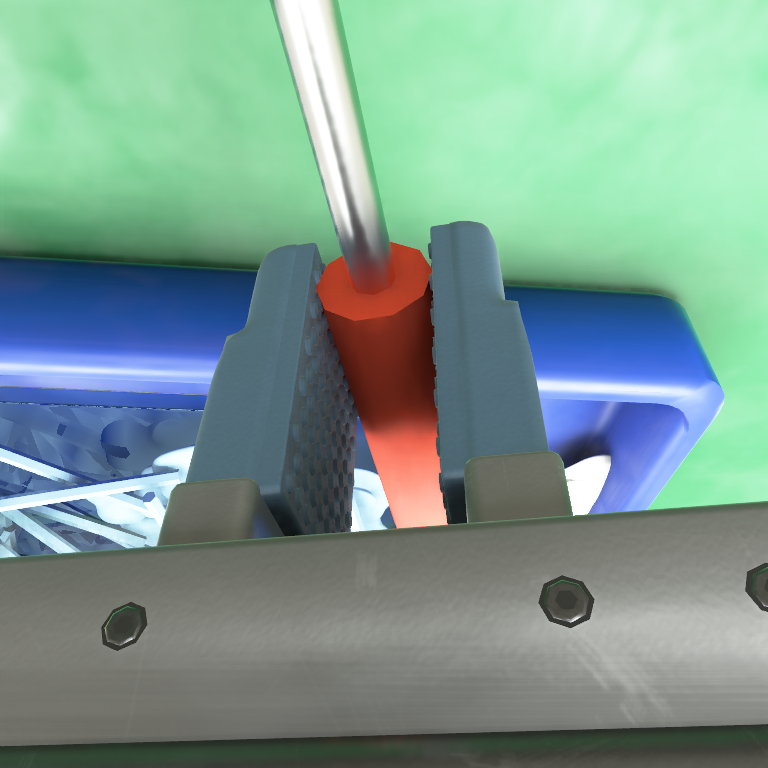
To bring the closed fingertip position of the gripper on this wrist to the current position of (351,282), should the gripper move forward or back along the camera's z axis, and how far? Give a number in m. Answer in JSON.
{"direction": "back", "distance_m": 0.019}

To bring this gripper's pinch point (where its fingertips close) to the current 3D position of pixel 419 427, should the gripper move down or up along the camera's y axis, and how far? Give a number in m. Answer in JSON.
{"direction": "down", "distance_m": 0.022}

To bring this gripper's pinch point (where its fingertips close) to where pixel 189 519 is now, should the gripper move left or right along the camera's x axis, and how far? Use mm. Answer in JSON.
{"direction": "left", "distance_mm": 25}

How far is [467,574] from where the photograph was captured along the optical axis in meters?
0.064

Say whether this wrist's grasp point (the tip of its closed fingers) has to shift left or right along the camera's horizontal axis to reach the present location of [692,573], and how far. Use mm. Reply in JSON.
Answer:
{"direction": "right", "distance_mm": 27}

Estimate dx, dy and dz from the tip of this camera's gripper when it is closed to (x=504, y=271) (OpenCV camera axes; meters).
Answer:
(0.043, -0.027, 0.116)

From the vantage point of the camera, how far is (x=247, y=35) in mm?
183

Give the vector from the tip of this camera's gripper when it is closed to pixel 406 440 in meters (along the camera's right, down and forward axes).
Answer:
(0.003, 0.025, 0.000)

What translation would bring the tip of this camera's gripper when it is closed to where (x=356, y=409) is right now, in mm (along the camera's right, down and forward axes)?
(-7, 19, 4)

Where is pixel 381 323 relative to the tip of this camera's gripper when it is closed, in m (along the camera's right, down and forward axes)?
(-0.002, 0.004, -0.024)

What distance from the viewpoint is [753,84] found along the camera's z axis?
196 millimetres

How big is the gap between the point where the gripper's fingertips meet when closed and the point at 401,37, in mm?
97

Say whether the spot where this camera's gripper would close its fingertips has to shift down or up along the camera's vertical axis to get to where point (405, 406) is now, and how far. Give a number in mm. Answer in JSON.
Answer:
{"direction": "down", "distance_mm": 18}

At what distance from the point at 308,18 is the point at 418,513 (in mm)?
104

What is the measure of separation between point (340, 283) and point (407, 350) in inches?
0.63

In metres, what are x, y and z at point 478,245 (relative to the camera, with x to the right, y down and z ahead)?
(0.015, -0.022, 0.108)

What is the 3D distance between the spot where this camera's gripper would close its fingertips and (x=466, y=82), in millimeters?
99

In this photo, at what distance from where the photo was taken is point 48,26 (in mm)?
180

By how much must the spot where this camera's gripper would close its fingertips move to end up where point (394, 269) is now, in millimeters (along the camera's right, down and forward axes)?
(0, -5, -20)
